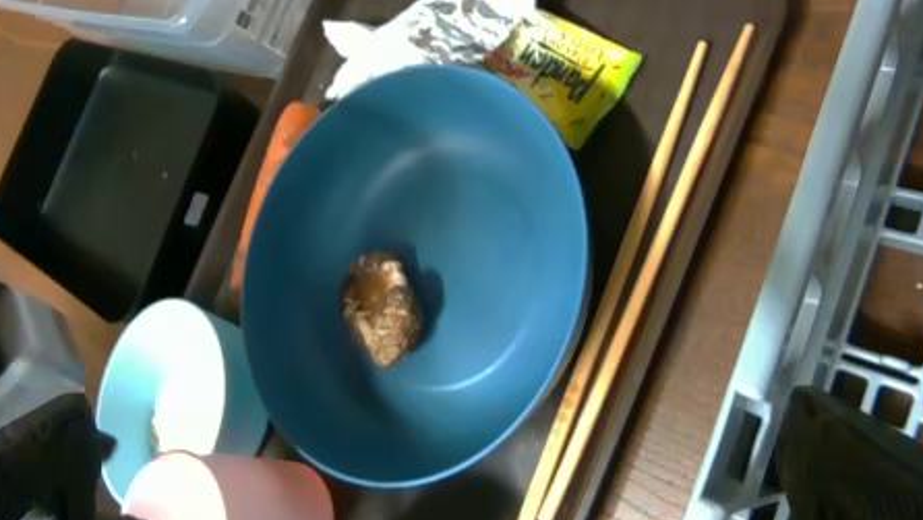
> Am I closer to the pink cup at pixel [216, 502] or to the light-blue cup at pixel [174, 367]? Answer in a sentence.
The pink cup is nearer.
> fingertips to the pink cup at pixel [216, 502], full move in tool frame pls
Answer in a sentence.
Measured from the fingertips in the tool frame, the pink cup at pixel [216, 502] lies 4.1 in left, 7.0 in down and 5.8 in forward.
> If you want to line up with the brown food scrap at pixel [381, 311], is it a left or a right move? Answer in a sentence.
For the brown food scrap at pixel [381, 311], it's left.
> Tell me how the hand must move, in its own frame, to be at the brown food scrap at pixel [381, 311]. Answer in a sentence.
The hand-frame displacement from the fingertips to the brown food scrap at pixel [381, 311] is 1.3 in left, 4.8 in down and 8.5 in forward.
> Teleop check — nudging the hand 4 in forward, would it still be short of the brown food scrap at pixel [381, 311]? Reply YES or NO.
YES
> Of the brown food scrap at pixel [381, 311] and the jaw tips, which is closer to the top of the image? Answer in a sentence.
The brown food scrap at pixel [381, 311] is closer to the top edge than the jaw tips.
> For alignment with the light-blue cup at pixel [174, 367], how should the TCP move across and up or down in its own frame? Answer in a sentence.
The alignment correction needed for the light-blue cup at pixel [174, 367] in the gripper's frame is 6.8 in left and 8.0 in down.
